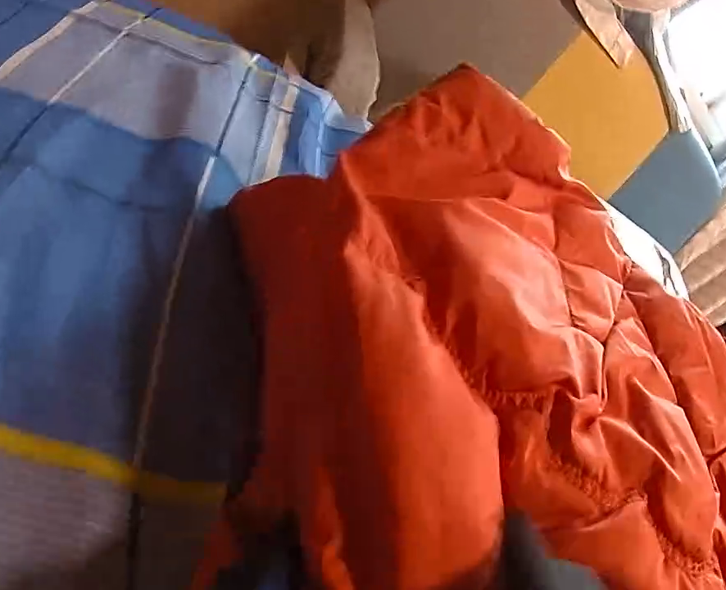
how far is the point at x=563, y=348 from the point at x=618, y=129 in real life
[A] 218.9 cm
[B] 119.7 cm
B

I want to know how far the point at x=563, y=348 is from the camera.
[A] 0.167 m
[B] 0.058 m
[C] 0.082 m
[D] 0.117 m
D

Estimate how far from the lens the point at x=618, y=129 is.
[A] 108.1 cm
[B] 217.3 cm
A

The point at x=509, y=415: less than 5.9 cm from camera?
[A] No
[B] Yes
A

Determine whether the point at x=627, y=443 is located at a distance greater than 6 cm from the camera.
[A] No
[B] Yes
B

